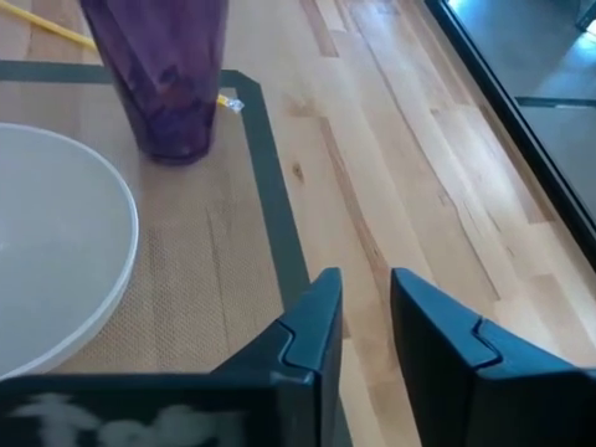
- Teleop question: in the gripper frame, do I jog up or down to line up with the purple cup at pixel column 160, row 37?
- up
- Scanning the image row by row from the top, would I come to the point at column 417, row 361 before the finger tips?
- no
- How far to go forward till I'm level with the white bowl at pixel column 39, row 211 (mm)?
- 143mm
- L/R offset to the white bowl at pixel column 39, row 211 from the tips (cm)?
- 20.0cm left
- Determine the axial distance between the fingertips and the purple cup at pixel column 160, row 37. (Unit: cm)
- 14.7cm
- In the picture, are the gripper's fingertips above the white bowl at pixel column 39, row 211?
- no
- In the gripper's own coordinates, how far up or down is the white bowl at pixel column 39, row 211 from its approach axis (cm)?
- 2.8cm down
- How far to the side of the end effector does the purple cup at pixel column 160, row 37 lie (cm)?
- 10.9cm left
